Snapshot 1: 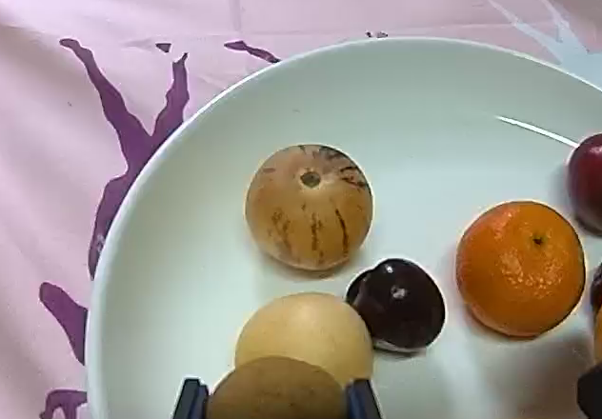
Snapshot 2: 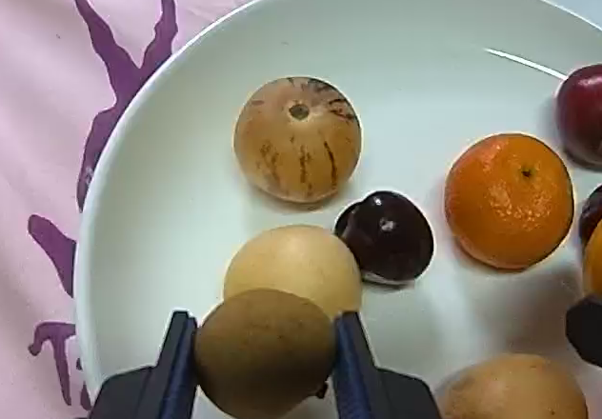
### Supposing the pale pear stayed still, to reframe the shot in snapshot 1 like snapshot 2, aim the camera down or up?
Down

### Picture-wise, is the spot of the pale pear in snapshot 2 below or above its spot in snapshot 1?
Above

